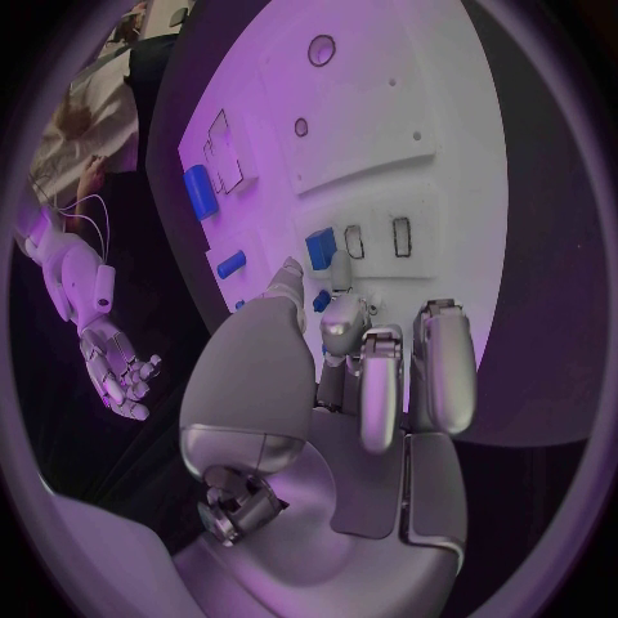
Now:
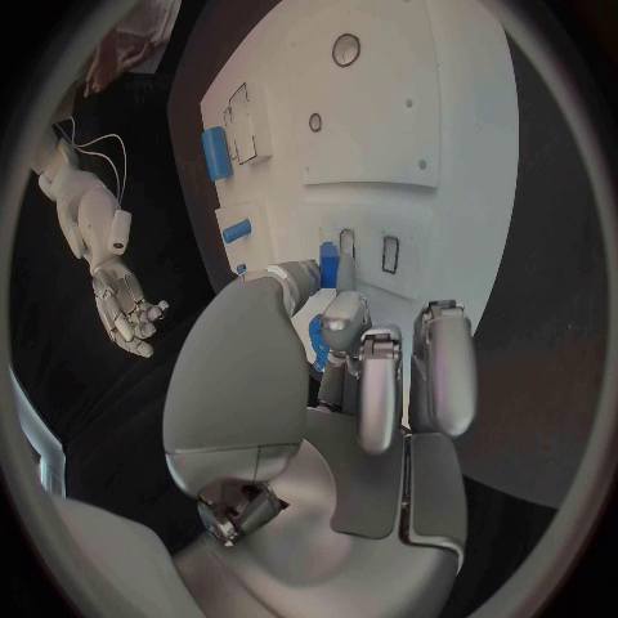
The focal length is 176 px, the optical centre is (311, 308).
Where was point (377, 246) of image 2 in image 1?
[387, 232]
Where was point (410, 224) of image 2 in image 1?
[416, 199]
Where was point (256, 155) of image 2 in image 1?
[243, 178]
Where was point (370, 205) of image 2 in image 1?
[371, 193]
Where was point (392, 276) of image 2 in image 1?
[407, 259]
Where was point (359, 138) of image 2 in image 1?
[349, 128]
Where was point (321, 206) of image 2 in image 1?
[319, 211]
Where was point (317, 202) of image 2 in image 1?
[314, 209]
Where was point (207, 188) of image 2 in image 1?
[195, 233]
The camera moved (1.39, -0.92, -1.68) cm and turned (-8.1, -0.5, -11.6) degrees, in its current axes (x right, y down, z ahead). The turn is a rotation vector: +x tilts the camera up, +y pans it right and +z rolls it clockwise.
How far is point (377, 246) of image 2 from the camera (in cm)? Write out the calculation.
Same point in image 1: (387, 232)
Lens distortion: too large to triangulate
Depth: about 12.5 cm
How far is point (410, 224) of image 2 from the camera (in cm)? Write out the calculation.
Same point in image 1: (416, 199)
Lens distortion: too large to triangulate
Depth: about 10.2 cm
